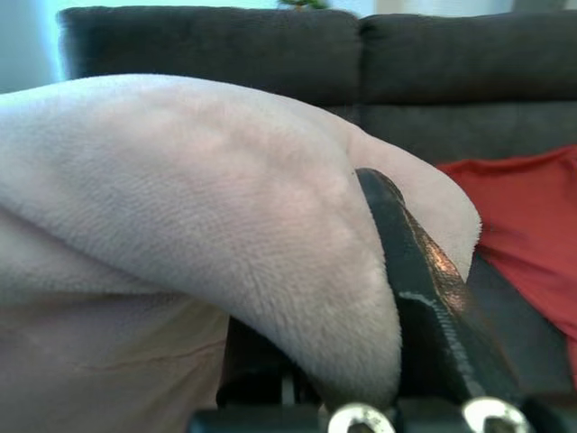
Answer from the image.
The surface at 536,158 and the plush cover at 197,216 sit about 107.9 centimeters from each other.
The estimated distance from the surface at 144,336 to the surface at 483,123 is 103.7 centimeters.
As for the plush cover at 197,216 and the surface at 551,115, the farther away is the surface at 551,115.
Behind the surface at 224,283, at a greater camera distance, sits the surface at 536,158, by 85.7 centimeters.
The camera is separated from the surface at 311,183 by 6.0 centimeters.
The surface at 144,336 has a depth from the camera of 7.7 centimeters.
